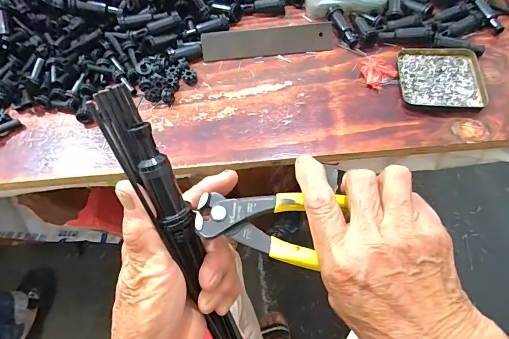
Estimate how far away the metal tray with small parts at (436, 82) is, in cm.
42.6
